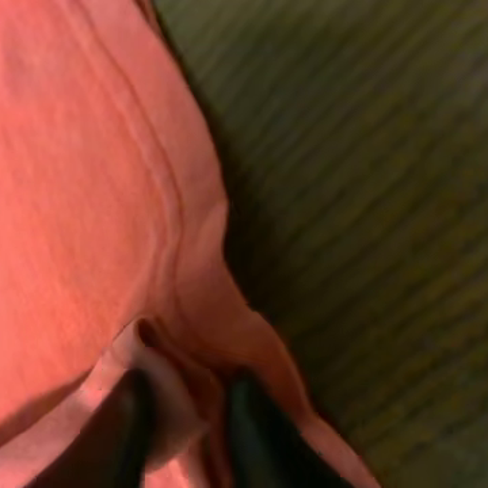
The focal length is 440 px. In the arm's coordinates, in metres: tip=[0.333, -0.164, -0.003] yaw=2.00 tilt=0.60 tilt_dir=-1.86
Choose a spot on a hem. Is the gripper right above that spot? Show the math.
Hem: at (195, 244)
Spot straight below the gripper: (185, 402)
Error right in the picture ≈ -0.001 m
Error up in the picture ≈ 0.034 m
Picture right, in the arm's axes = (cos(yaw), sin(yaw)) = (cos(2.00), sin(2.00)) = (-0.416, 0.909)
Picture up, in the arm's axes = (-sin(yaw), cos(yaw)) = (-0.909, -0.416)
Move = error right × picture right + error up × picture up = -0.001 × (-0.416, 0.909) + 0.034 × (-0.909, -0.416) = (-0.030, -0.015) m
Target = tip + move = (0.333, -0.164) + (-0.030, -0.015) = (0.303, -0.179) m
Distance to move = √((-0.030)² + (-0.015)²) = 0.034 m
Lined up (within 0.02 m)? 0.034 ≥ 0.02, so no
